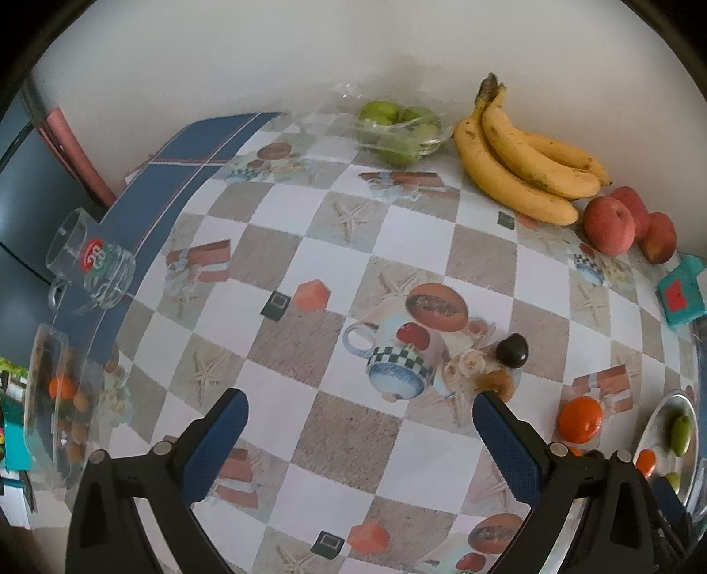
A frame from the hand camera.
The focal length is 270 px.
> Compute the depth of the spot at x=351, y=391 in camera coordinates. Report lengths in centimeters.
The spot at x=351, y=391 sits about 19.6 centimeters away.
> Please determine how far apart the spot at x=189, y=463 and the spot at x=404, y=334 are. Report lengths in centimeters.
Around 17.6 centimeters, point to point.
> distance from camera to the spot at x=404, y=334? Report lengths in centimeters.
Roughly 21.1 centimeters.
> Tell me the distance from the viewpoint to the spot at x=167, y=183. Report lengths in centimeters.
Maybe 32.2 centimeters.
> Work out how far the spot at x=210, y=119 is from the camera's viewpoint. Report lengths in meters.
0.404 meters or so.
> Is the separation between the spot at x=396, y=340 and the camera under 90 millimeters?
No
